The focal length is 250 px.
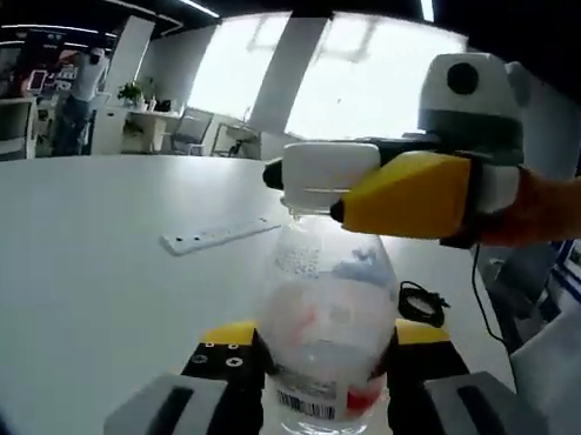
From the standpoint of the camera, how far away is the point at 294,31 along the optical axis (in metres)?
2.759

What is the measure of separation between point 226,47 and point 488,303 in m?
4.656

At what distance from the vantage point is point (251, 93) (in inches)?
128.57

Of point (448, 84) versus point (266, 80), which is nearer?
point (448, 84)

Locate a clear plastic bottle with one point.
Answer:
[327, 327]

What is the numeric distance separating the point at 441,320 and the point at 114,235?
0.587m

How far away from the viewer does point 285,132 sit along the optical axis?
3.005 metres

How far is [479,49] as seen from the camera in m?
1.613

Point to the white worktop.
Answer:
(84, 274)

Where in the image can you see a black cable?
(422, 303)

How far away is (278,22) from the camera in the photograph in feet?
9.571

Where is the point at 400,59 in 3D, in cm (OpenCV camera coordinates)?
(117.0, -179.1, 216.2)

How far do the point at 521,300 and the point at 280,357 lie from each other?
2268 millimetres

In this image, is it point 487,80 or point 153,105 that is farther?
point 153,105

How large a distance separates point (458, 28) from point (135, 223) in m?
3.211

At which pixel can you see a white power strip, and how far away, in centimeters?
[222, 235], 46.3 centimeters

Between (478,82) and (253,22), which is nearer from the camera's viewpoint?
(478,82)

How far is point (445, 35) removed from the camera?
1.800m

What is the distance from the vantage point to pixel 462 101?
115mm

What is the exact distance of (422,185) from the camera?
6.1 cm

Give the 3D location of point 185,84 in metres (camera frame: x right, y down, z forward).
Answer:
(-2.118, -2.510, 3.968)
